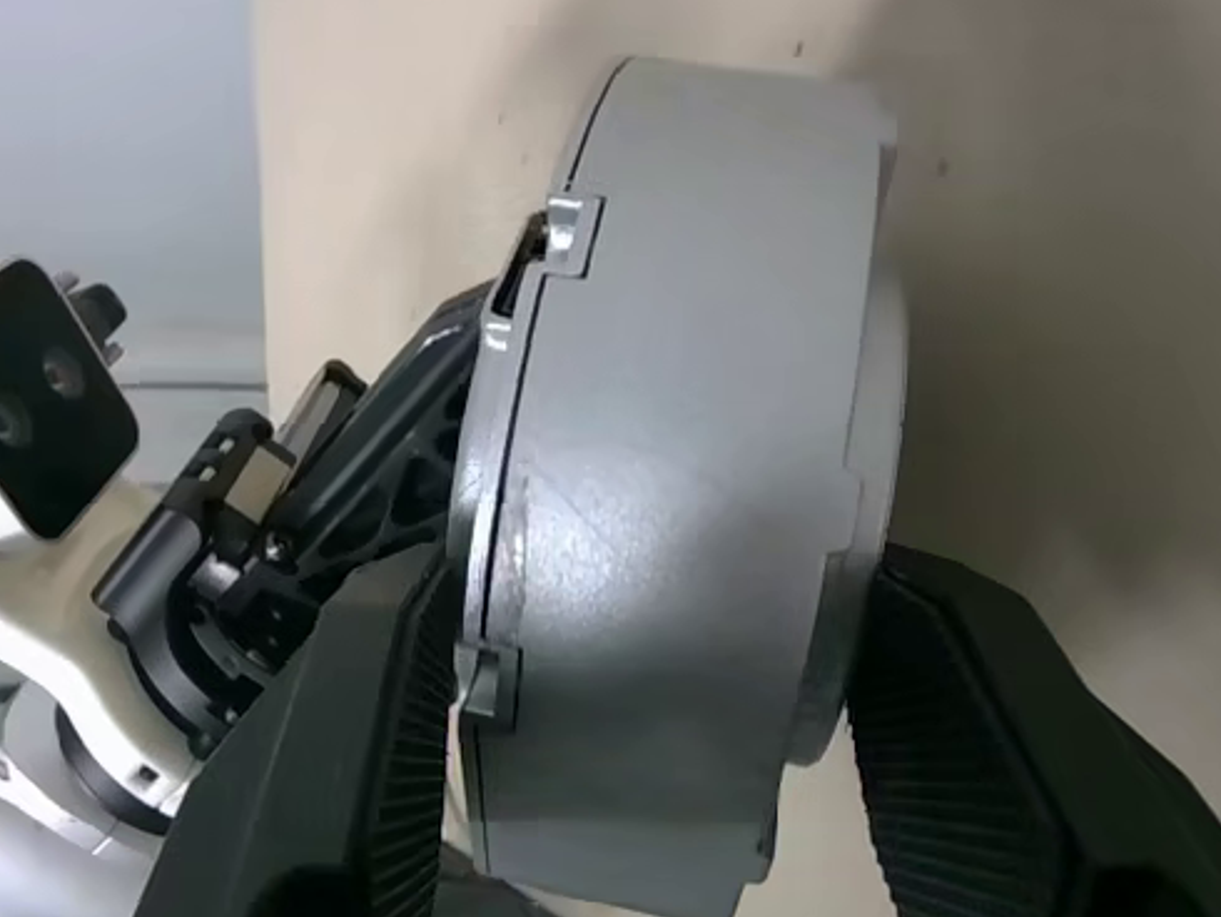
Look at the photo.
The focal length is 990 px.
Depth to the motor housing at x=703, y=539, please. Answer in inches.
That's 3.1 in.
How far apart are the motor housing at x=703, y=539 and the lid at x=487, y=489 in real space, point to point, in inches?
Estimated: 0.7 in.
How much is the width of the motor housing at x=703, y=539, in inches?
1.4 in or so.
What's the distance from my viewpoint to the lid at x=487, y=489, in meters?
It's 0.082 m away.
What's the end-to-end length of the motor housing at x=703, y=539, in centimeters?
Looks like 8.4 cm.
